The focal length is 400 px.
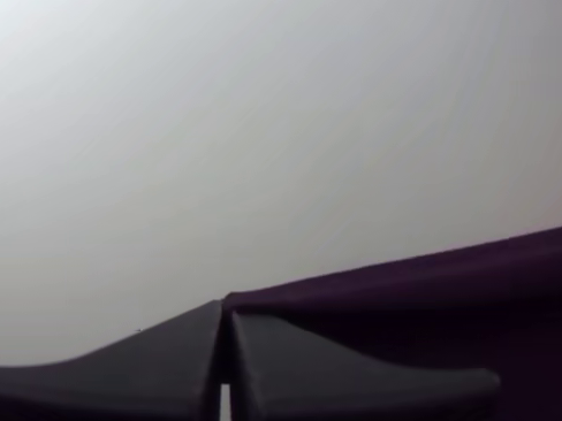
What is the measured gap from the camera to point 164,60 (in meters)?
0.482

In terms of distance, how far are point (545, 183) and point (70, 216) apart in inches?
28.40

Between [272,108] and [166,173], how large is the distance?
15.9 cm

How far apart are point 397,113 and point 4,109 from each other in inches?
22.04

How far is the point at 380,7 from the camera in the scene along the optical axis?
1.677ft

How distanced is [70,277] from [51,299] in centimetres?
4.8

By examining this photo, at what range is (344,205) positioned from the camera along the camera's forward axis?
1.692 feet

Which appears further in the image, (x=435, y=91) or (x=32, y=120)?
(x=435, y=91)

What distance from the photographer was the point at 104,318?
0.484 metres

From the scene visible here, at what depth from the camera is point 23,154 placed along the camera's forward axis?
0.464m

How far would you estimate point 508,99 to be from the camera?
1.769ft

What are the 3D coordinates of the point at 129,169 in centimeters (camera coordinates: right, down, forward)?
(-19.3, -5.3, 48.2)

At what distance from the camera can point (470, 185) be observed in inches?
21.10

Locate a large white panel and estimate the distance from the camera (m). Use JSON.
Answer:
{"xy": [251, 98], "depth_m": 0.497}

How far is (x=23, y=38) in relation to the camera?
45.7 cm

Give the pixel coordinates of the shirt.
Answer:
(528,268)

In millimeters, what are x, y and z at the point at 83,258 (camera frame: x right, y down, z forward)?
(-261, 65, 479)
